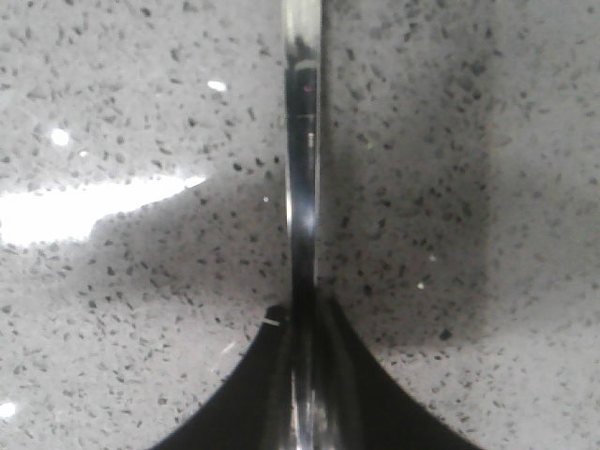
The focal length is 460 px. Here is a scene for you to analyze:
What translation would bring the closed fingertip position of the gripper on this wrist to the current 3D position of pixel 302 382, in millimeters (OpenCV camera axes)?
(-2, 15, 14)

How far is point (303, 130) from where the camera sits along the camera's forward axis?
109mm

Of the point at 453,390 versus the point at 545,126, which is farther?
the point at 453,390

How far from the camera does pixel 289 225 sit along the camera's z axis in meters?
0.117

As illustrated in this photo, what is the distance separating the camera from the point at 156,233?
0.116 metres

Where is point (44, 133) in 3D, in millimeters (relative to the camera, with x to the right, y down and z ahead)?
(-58, -19, 107)

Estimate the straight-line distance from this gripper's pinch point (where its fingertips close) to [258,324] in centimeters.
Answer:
1.7

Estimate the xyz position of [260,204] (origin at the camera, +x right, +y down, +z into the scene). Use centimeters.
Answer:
(-0.9, -0.2, 11.5)

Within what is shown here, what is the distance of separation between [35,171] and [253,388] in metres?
0.074

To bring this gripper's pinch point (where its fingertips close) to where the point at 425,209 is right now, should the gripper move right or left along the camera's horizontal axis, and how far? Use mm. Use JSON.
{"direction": "right", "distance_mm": 30}

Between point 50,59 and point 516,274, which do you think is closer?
point 50,59

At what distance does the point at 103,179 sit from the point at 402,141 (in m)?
0.072

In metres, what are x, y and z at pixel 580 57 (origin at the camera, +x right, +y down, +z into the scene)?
(0.066, -0.036, 0.108)

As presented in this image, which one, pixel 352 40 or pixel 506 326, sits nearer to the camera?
pixel 352 40

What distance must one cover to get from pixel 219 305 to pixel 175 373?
0.081 feet

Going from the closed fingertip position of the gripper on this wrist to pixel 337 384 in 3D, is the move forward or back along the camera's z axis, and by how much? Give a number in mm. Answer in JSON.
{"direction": "back", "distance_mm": 39}

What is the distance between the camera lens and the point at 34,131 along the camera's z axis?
0.107 meters

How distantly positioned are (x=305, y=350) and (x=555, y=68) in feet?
0.307

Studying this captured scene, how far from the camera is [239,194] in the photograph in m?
0.114

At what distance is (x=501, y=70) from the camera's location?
0.108 metres

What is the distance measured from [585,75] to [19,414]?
0.565 feet

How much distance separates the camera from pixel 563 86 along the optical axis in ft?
0.361

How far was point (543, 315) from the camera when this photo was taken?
0.130 metres

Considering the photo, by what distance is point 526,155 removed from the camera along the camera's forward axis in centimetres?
11.5

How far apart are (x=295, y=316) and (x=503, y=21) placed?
87mm
